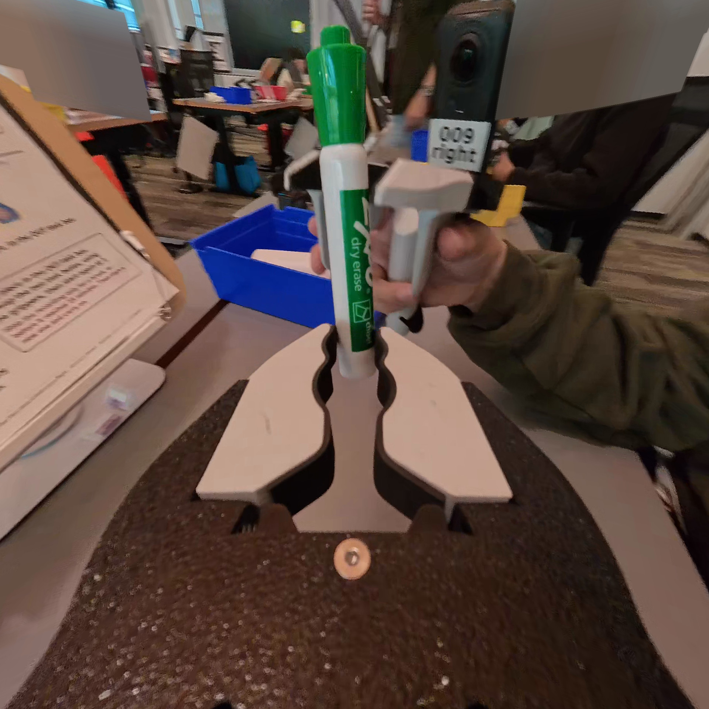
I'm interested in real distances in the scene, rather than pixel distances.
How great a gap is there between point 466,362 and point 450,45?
13.23 inches

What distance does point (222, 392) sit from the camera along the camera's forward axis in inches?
14.63

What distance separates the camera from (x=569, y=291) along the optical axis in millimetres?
274

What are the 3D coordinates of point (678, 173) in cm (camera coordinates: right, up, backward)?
(316.6, 177.6, -291.0)

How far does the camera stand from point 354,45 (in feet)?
0.28

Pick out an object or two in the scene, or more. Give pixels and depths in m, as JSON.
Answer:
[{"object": "blue bin", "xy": [261, 276], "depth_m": 0.427}, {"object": "green-capped dry-erase marker", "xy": [347, 230], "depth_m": 0.107}, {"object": "board", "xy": [57, 268], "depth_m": 0.249}, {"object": "olive sleeve", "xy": [556, 345], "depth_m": 0.284}, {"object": "grey table", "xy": [215, 353], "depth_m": 0.421}]

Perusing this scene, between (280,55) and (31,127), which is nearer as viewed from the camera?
(31,127)

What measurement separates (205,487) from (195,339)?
432 millimetres

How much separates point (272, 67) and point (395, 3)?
6.190ft

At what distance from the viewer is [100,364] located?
9.83 inches

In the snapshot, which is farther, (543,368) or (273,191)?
(273,191)

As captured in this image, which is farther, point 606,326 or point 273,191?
point 273,191

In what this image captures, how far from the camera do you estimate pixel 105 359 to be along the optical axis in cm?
25.8

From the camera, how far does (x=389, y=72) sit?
1482mm

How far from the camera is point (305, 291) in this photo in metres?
0.41

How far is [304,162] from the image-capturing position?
0.419ft

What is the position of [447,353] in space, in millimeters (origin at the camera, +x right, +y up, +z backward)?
(139, 2, -443)

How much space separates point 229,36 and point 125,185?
5103mm
